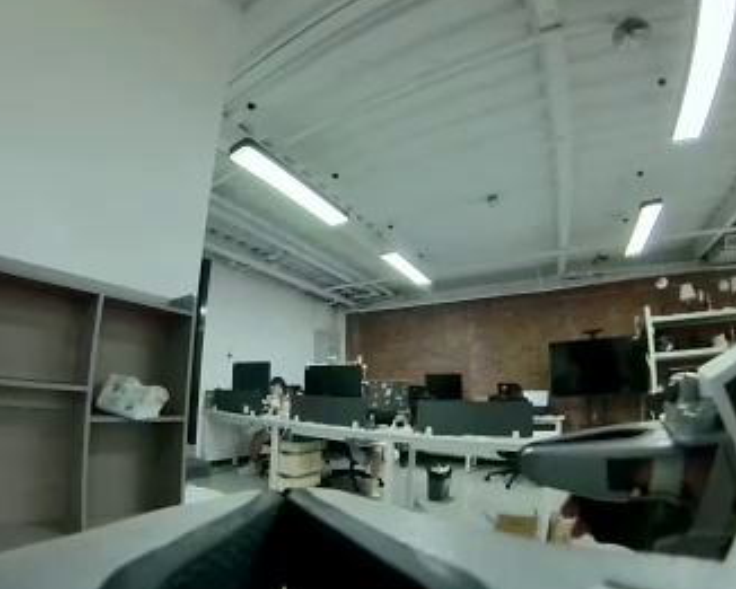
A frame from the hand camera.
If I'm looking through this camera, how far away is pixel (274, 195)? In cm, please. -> About 308.9 cm.
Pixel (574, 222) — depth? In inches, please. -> About 145.3 in.
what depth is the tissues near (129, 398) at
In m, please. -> About 0.602 m.
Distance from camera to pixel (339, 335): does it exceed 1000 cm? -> No.
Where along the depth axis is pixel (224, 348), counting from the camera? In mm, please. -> About 4098 mm.
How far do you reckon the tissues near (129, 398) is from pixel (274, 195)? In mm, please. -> About 2773 mm.
